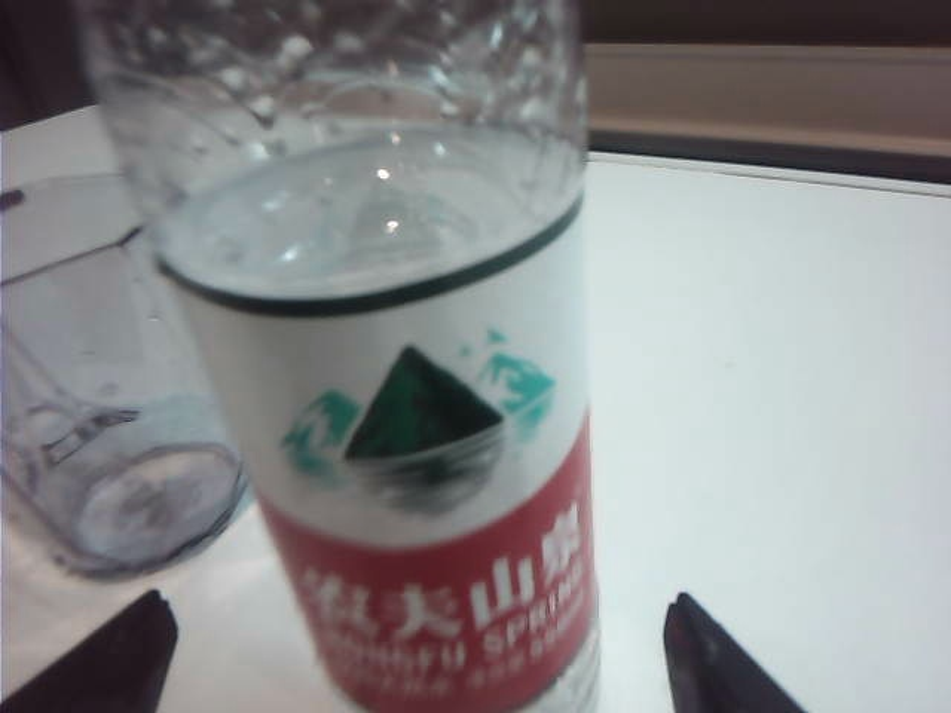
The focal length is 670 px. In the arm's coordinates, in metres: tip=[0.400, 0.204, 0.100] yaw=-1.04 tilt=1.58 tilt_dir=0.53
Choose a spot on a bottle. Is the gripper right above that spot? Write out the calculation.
Bottle: at (437, 479)
Where the gripper would land: below the picture
Offset right in the picture ~ 0.003 m
Offset up in the picture ~ 0.007 m
Picture right, in the arm's axes = (cos(yaw), sin(yaw)) = (cos(-1.04), sin(-1.04)) = (0.506, -0.862)
Picture up, in the arm's axes = (-sin(yaw), cos(yaw)) = (0.862, 0.506)
Move = offset right * picture right + offset up * picture up = 0.003 * (0.506, -0.862) + 0.007 * (0.862, 0.506) = (0.008, 0.001) m
New position = tip + move = (0.400, 0.204) + (0.008, 0.001) = (0.408, 0.205) m
Length of the move = sqrt(0.008**2 + 0.001**2) = 0.008 m
Lined up (within 0.02 m)? 0.008 < 0.02, so yes
